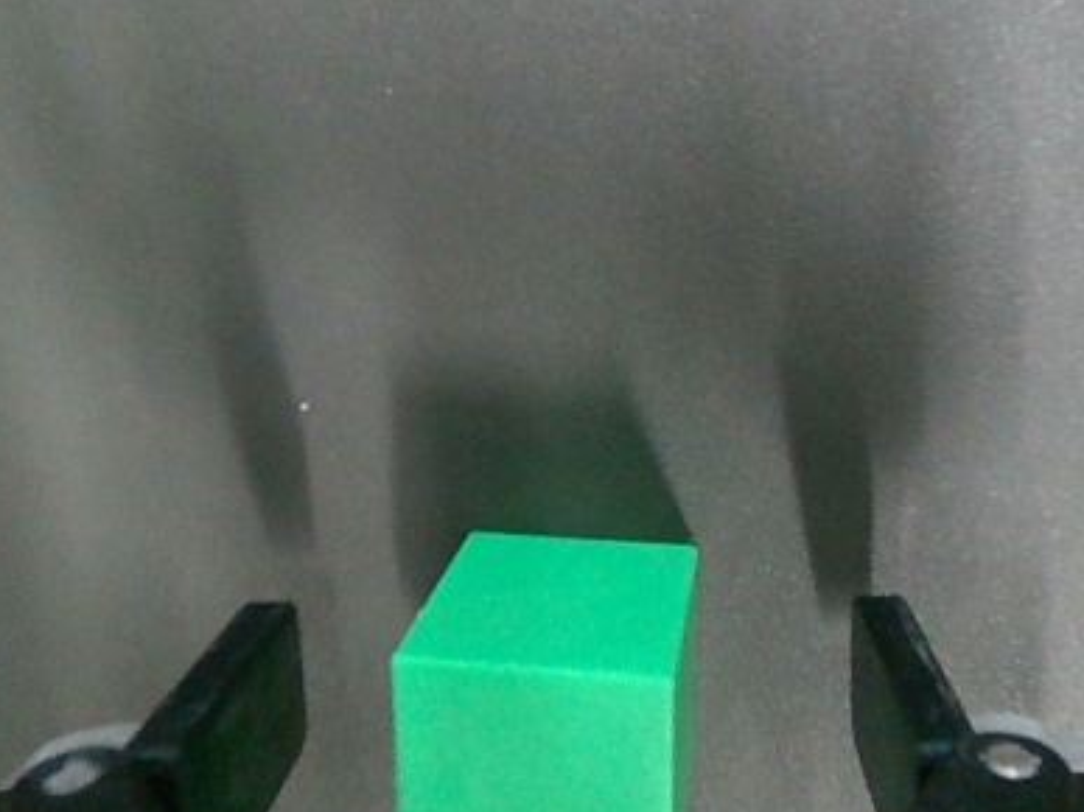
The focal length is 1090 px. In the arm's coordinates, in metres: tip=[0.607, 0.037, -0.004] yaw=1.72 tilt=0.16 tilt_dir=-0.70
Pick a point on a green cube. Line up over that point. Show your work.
Green cube: pixel (544, 712)
Going straight down, the gripper lands at: (579, 682)
Offset right in the image ≈ 0.001 m
Offset up in the image ≈ 0.014 m, ignoring height (the point only appears below the landing spot because of the viewpoint)
Image right, in the arm's axes = (cos(yaw), sin(yaw)) = (cos(1.72), sin(1.72)) = (-0.149, 0.989)
Image up, in the arm's axes = (-sin(yaw), cos(yaw)) = (-0.989, -0.149)
Move = offset right × image right + offset up × image up = 0.001 × (-0.149, 0.989) + 0.014 × (-0.989, -0.149) = (-0.014, -0.001) m
Target = tip + move = (0.607, 0.037) + (-0.014, -0.001) = (0.593, 0.036) m
Length of the move = √((-0.014)² + (-0.001)²) = 0.014 m
Lined up before moving (within 0.02 m)? 0.014 < 0.02, so yes
